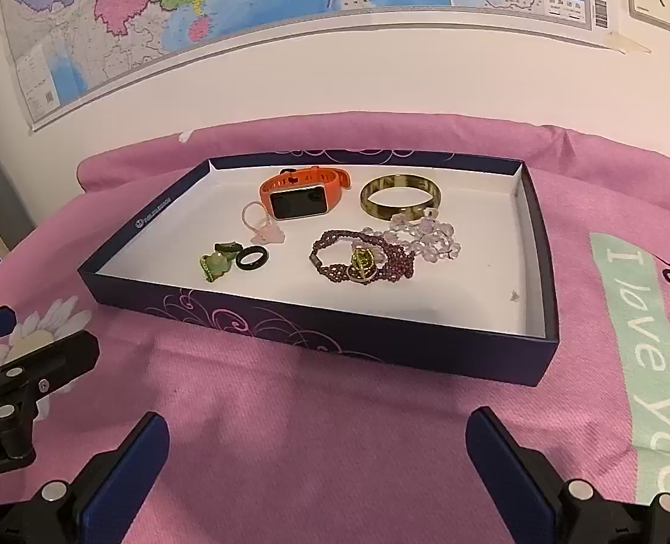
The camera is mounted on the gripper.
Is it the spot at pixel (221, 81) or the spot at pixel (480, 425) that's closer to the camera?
The spot at pixel (480, 425)
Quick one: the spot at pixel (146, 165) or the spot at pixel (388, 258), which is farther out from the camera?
The spot at pixel (146, 165)
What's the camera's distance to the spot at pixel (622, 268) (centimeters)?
18.7cm
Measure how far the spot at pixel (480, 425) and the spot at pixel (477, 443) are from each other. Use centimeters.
0.6cm
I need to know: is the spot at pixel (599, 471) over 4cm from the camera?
Yes
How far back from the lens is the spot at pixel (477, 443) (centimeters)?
9.2cm
